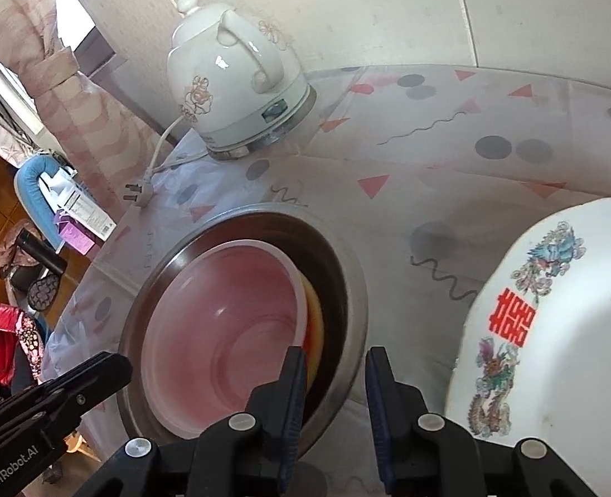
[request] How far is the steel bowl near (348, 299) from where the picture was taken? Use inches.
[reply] Looks like 6.0 inches.
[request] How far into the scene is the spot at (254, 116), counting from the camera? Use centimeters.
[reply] 34.9 centimeters or so.
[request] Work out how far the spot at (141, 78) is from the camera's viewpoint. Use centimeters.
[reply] Around 60.0 centimeters.
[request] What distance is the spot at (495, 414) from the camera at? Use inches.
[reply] Maybe 4.1 inches.
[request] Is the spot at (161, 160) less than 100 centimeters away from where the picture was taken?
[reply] Yes.
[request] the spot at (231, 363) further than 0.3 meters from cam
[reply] No.
